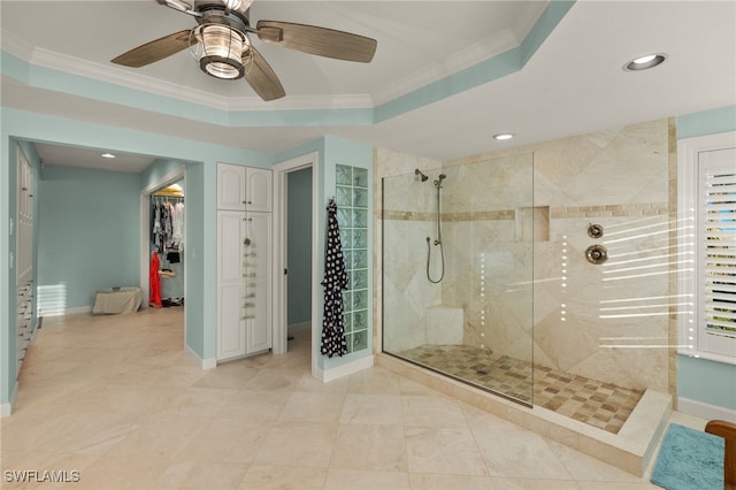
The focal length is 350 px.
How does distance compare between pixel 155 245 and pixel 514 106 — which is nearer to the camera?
pixel 514 106

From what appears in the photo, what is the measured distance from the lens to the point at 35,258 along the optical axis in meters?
5.11

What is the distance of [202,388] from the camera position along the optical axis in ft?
10.1

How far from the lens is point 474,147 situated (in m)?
3.61

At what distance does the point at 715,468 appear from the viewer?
6.62 ft

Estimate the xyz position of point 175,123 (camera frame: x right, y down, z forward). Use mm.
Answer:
(-1593, -1004, 2893)

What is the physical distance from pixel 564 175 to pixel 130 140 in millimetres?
3899

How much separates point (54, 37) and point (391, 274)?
3.10 metres

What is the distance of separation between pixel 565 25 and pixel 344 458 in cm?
253

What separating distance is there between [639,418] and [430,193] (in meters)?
2.53

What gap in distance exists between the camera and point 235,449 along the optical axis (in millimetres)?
2205

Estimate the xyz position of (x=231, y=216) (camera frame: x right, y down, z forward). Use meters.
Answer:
(-1.44, -0.30, 3.70)

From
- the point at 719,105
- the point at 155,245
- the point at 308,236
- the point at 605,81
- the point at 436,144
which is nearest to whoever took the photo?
the point at 605,81

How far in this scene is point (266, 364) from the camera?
12.0ft

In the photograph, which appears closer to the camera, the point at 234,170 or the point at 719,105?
the point at 719,105

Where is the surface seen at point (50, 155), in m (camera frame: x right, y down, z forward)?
(-4.68, -1.31, 5.15)

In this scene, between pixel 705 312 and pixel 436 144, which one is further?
pixel 436 144

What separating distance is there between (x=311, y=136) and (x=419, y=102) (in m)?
1.14

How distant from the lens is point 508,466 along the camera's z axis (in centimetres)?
205

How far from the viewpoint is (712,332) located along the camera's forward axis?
99.0 inches

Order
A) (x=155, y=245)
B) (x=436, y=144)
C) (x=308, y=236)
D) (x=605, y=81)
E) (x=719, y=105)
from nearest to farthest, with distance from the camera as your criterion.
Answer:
(x=605, y=81)
(x=719, y=105)
(x=436, y=144)
(x=308, y=236)
(x=155, y=245)

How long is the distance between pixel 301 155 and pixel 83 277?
5.17m

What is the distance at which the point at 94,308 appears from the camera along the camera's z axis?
19.0ft
